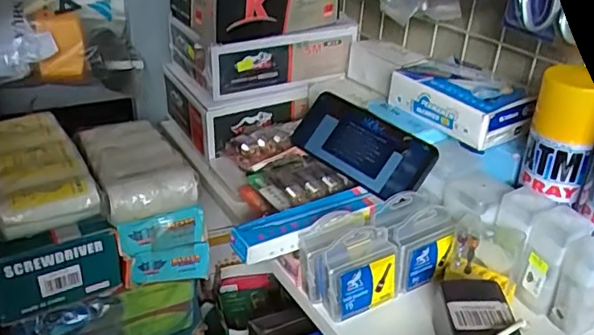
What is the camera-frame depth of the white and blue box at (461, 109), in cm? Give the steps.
Edges: (388, 101), (528, 124)
Real span parallel to the image plane ≈ 15.6 cm
Apparent span = √((528 - 388)² + (124 - 101)²) = 142 px
Focal length ≈ 550 px
Depth = focal length · real span / apparent span = 550 · 15.6 / 142 = 60.4 cm
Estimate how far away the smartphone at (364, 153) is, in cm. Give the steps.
Edges: (308, 110), (423, 181)
Real span parallel to the image plane ≈ 15.0 cm
Apparent span = √((423 - 308)² + (181 - 110)²) = 135 px
Depth = focal length · real span / apparent span = 550 · 15.0 / 135 = 61.1 cm
